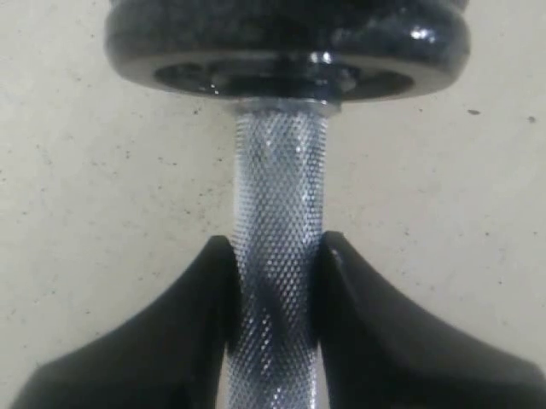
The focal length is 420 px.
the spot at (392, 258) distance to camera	16.5 cm
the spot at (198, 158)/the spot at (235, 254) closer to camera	The spot at (235, 254)
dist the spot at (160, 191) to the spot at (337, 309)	9.4 cm
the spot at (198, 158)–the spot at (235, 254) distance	6.6 cm
